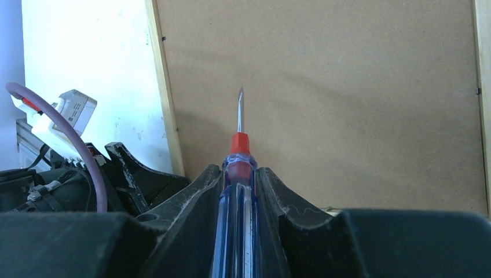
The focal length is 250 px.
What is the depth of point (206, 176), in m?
0.12
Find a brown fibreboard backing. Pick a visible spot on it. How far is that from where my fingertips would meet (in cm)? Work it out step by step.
Where the fingertips would meet: pixel (238, 169), depth ~ 14.9 cm
Brown fibreboard backing: pixel (353, 69), depth ~ 22.4 cm
Forward = object depth - fingertip depth = 22.4 - 14.9 = 7.5 cm
Right of the fingertips ~ 10.1 cm
Down from the fingertips ~ -8.1 cm
Total distance = sqrt(forward**2 + right**2 + down**2) = sqrt(7.5**2 + 10.1**2 + (-8.1)**2) = 15.0 cm
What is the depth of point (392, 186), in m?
0.22
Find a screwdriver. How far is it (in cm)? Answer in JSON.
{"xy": [235, 253], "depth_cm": 9.7}
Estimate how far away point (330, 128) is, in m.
0.24
